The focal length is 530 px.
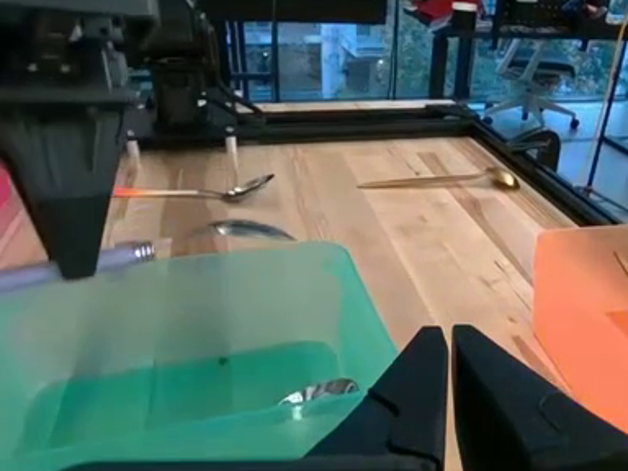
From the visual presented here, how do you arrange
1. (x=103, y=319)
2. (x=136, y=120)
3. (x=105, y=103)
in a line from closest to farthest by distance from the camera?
(x=105, y=103) → (x=103, y=319) → (x=136, y=120)

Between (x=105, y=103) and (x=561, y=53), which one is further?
(x=561, y=53)

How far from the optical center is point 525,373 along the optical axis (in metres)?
0.075

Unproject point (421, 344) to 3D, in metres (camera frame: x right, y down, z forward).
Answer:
(0.019, 0.019, 0.090)

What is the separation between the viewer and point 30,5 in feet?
0.532

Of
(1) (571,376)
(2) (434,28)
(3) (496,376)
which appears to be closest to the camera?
(3) (496,376)

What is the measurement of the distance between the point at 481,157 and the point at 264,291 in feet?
1.345

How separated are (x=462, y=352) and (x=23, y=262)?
16.87 inches

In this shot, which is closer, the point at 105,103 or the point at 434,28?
the point at 105,103

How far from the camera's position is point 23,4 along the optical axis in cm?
16.1

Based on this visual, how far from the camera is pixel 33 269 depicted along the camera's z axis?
236mm

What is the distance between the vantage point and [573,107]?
352.7 cm

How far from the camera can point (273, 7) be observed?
98.7 centimetres

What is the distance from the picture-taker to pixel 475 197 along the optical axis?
53.7 cm

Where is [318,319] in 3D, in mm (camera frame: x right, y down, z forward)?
(4, 53, 336)

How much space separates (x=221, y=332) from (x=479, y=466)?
27.0 centimetres

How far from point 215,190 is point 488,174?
289mm

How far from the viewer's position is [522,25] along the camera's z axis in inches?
83.99

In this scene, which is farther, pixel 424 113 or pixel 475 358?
pixel 424 113

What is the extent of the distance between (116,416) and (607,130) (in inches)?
148.05

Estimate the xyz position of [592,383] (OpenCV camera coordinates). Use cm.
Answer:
(14.9, 7.9, 26.2)

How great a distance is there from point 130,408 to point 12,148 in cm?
15.3

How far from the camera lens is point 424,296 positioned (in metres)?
0.385
